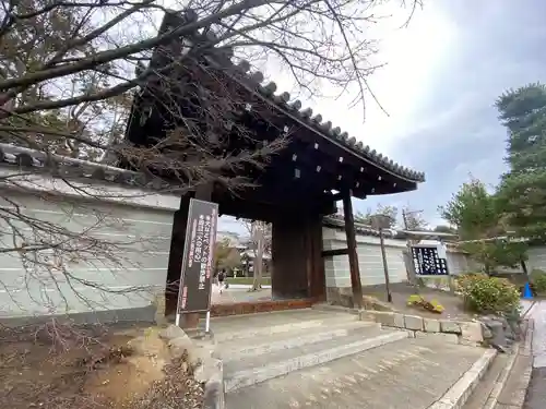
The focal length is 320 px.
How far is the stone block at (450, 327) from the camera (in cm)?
611.7
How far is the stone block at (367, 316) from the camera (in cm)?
667.6
